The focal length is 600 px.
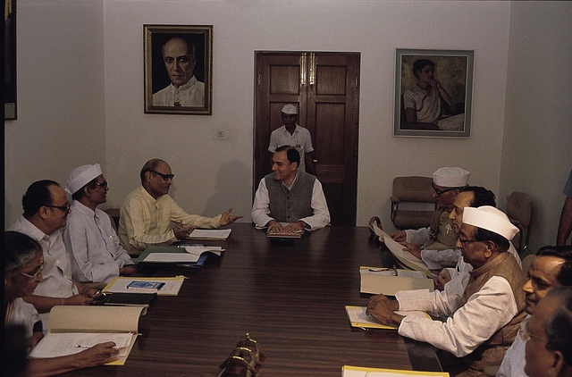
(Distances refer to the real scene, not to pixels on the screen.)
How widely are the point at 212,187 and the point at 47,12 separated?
2574mm

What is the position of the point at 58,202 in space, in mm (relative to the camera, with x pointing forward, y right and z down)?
(2670, -1014, 62)

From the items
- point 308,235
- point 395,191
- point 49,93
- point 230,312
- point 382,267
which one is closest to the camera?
point 230,312

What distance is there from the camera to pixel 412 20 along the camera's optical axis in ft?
21.4

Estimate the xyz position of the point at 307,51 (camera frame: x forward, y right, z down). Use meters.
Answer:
(6.56, 0.24, -1.50)

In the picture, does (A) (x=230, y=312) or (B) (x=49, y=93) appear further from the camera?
(B) (x=49, y=93)

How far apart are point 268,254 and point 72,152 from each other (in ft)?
10.4

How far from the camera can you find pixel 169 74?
6.64 meters

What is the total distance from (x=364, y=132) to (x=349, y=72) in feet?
2.24

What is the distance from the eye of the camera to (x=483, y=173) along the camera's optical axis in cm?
668

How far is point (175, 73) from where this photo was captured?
663cm

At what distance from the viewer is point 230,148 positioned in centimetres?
673

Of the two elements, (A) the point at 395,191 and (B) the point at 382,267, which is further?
(A) the point at 395,191

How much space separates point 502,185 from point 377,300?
478 centimetres

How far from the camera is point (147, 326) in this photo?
2113 millimetres

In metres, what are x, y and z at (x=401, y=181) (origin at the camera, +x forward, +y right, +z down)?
(6.44, 1.24, -0.07)

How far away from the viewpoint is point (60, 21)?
17.5 feet

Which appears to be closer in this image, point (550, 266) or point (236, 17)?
point (550, 266)

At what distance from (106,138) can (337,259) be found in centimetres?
427

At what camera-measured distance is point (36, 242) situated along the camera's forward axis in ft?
6.12

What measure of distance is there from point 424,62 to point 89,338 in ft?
17.8

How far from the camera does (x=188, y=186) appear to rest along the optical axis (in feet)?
22.3

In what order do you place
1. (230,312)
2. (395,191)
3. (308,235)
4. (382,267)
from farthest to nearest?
(395,191)
(308,235)
(382,267)
(230,312)
